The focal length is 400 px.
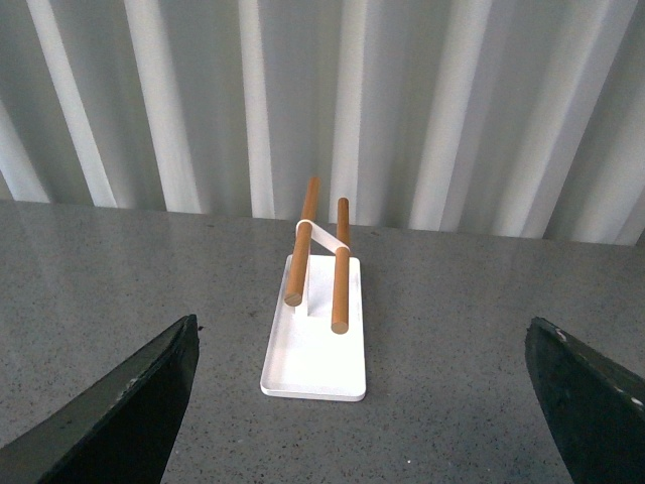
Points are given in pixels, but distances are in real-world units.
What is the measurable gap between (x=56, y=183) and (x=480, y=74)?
30.09 inches

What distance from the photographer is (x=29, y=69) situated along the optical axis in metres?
0.638

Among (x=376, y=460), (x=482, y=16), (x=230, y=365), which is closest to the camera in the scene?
(x=376, y=460)

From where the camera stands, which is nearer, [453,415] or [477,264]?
[453,415]

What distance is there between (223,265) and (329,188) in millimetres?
229

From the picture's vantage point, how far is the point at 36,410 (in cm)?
38.3

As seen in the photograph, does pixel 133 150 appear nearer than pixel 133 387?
No

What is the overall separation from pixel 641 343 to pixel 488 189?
0.321 m

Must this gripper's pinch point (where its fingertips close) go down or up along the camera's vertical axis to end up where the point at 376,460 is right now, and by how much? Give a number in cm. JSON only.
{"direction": "down", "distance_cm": 16.6}

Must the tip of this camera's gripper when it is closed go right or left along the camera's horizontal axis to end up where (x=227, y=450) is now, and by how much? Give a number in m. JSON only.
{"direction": "left", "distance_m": 0.094}

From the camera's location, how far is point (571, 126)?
0.594 metres

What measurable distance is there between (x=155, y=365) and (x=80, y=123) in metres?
0.712

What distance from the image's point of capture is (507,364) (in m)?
0.455

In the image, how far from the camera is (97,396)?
69 mm

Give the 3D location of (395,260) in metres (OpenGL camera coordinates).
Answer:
(0.115, -0.020, -0.634)

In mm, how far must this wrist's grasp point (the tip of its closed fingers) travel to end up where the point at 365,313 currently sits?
429

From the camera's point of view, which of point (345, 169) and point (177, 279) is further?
point (345, 169)

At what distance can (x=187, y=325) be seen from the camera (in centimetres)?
9.4

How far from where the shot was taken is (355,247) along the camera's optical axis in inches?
26.07

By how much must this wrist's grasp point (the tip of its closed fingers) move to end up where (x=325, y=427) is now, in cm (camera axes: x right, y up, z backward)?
(-0.6, -14.8, -27.8)

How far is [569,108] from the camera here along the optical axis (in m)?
0.575

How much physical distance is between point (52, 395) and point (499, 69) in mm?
687

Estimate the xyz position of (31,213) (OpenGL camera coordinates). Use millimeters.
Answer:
(-530, 63, -726)

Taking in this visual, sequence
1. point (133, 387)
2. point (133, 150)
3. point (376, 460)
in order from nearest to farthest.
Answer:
point (133, 387)
point (376, 460)
point (133, 150)

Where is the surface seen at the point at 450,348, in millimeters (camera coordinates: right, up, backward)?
(152, -119, -474)

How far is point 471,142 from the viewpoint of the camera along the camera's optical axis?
0.626m

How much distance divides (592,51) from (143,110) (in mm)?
673
